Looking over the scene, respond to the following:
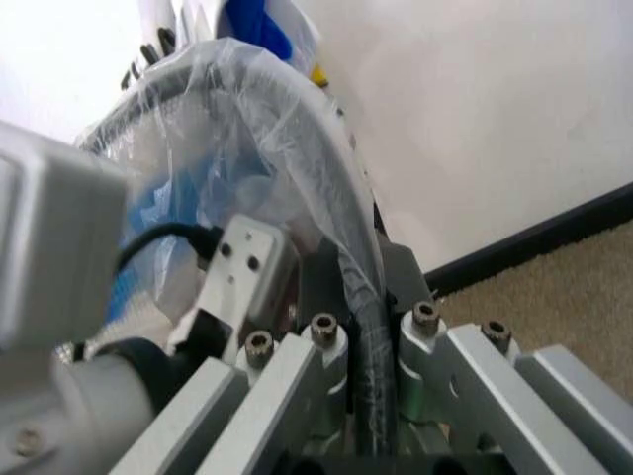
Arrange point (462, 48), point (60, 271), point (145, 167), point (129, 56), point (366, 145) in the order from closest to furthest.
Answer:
point (60, 271) < point (145, 167) < point (129, 56) < point (462, 48) < point (366, 145)

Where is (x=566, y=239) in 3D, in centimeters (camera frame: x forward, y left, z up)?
(46.7, -37.5, 0.1)

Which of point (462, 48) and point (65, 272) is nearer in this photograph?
point (65, 272)

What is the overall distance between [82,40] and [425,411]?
422 mm

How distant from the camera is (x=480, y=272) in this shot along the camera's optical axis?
1.651 ft

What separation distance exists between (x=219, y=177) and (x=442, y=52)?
0.30 m

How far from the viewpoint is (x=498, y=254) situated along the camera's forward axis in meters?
0.49

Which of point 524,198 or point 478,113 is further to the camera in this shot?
point 524,198

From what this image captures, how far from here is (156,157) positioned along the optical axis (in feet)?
0.50

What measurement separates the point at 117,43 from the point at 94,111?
11.8cm

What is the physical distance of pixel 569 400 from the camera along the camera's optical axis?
6.5cm

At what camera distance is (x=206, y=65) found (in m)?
0.13

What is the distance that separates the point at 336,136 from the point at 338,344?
0.05 metres

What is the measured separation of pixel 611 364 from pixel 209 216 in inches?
19.17

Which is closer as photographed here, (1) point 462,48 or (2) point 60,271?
(2) point 60,271

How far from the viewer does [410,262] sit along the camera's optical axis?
0.367ft

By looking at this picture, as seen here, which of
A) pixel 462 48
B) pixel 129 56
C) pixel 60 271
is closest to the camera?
pixel 60 271

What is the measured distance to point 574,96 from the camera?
368 millimetres

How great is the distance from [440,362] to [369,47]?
0.32 metres

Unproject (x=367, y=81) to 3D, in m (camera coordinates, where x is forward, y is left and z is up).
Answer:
(0.361, -0.062, 0.135)

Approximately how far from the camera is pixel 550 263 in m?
0.47

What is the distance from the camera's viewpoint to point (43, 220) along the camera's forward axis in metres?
0.08

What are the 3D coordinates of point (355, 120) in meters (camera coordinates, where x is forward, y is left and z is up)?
(0.384, -0.052, 0.108)
